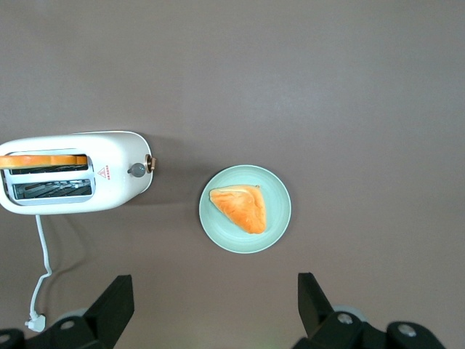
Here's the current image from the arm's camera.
The end effector reaches the toaster button at <136, 169> with its fingertips after moving 16 cm left, 2 cm up and 32 cm forward.
